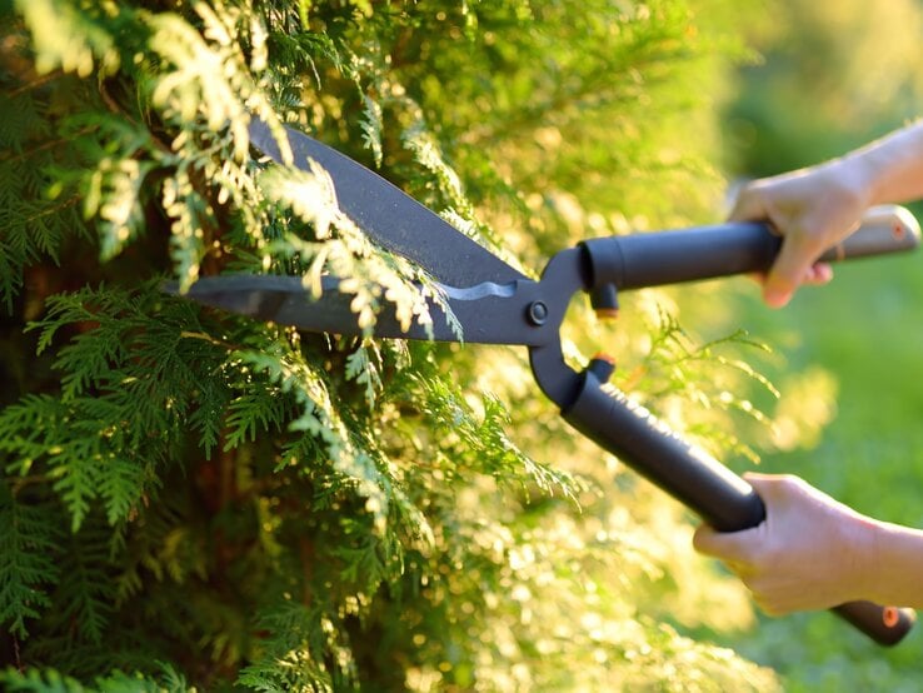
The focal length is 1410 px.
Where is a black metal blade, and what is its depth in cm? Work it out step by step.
Location: (340, 319)
Opposite edges: (168, 289), (554, 330)
Apparent size = √((554 − 168)² + (330 − 289)²) = 388 px
True size ≈ 22.7 cm
Distance = focal length × true size ÷ apparent size = 1410 × 22.7 ÷ 388 = 82.5 cm
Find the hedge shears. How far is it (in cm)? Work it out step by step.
Location: (545, 309)
Opposite edges: (250, 139), (911, 614)
Apparent size = √((911 − 250)² + (614 − 139)²) = 814 px
True size ≈ 53.9 cm
Distance = focal length × true size ÷ apparent size = 1410 × 53.9 ÷ 814 = 93.4 cm
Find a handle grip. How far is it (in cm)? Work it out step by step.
Location: (699, 483)
Opposite edges: (579, 393), (902, 636)
Apparent size = √((902 − 579)² + (636 − 393)²) = 404 px
True size ≈ 27.1 cm
Distance = focal length × true size ÷ apparent size = 1410 × 27.1 ÷ 404 = 94.6 cm
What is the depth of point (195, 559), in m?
1.006
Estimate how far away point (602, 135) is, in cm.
130.1
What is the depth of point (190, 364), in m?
0.888
